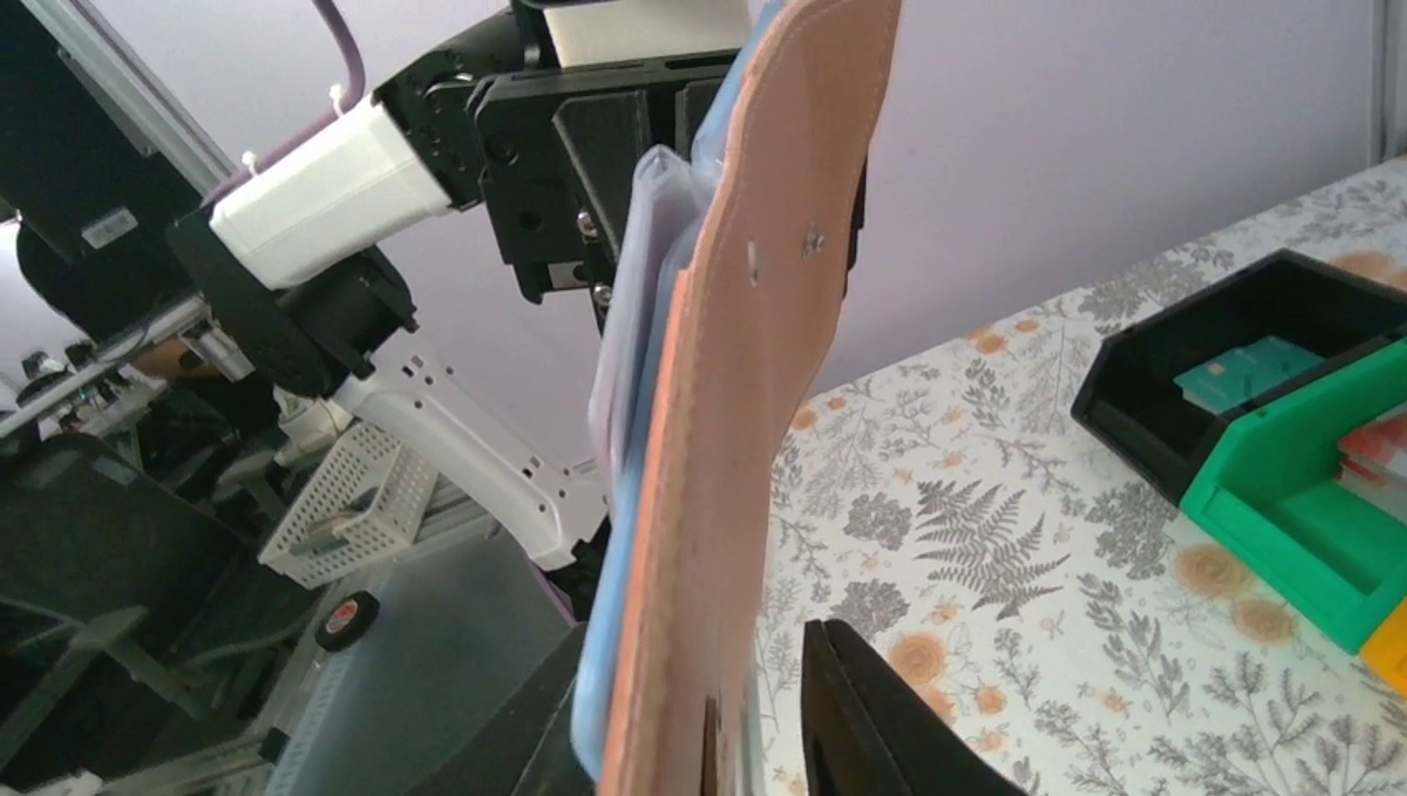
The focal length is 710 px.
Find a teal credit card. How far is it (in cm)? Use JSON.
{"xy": [1258, 365], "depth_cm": 51.9}
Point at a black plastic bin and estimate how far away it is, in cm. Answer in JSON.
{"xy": [1296, 299], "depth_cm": 50.4}
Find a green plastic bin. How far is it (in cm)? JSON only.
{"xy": [1321, 514], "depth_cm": 43.7}
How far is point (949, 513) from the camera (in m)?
0.581
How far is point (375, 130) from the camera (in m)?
0.297
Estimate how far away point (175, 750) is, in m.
1.772
